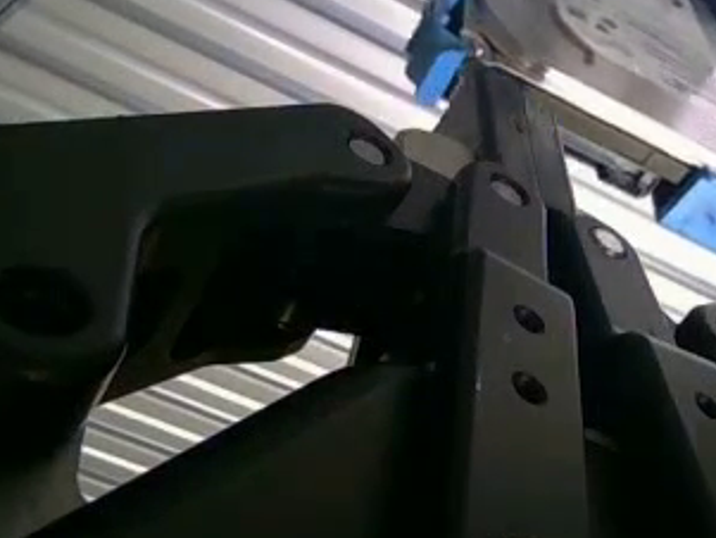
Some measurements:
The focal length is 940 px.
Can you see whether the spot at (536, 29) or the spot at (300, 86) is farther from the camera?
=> The spot at (300, 86) is the more distant one.
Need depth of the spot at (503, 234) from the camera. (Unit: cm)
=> Maybe 10.7 cm.
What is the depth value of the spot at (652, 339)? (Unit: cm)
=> The depth is 9.7 cm.
